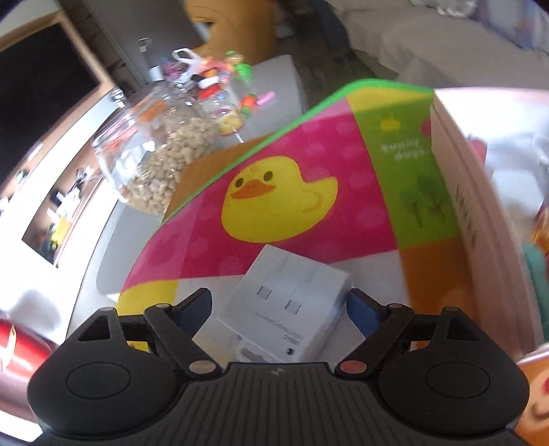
[request] Seen from the camera, which is farther off, pixel 453,153 or pixel 482,194?
[reply] pixel 453,153
[request] What's the camera depth reading for the jar located at 154,161 in millimeters?
[reply] 456 mm
[request] distance from camera to the white box located at 288,305 in millimeters?
[reply] 124 mm
[request] How much further from the lens than pixel 275,328 is pixel 486,130 in millimeters?
[reply] 41 mm
[request] Of the tall pale carton located at 463,206 and pixel 182,265, which one is farther from the camera?
[reply] pixel 182,265
[request] Need depth of pixel 340,145 from the camera. Give it in millimeters.
[reply] 257 mm
